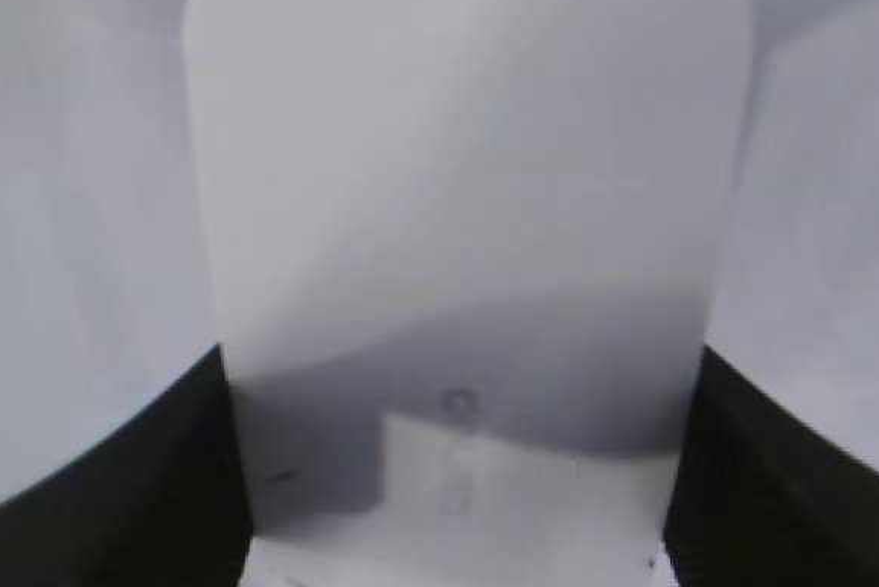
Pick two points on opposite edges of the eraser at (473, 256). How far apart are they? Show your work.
Actual size ≈ 6.2 cm
Opposite edges: (210, 256), (712, 256)
Apparent size = 712 - 210 = 502 px
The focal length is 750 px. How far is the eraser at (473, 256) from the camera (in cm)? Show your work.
Distance from the camera = focal length * actual size / apparent size = 750 * 6.2 / 502 = 9.3 cm
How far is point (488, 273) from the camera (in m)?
0.093
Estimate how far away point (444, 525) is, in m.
0.107
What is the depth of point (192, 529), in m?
0.086
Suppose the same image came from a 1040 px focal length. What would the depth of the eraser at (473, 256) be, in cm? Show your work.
Distance from the camera = focal length * actual size / apparent size = 1040 * 6.2 / 502 = 12.8 cm
